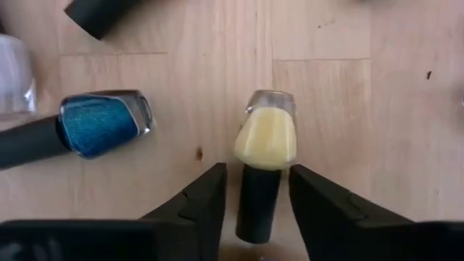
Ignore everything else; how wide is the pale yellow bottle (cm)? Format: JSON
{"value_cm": 2.0}

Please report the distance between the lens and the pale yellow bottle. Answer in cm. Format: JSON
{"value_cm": 8.4}

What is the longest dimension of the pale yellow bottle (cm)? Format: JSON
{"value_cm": 3.2}

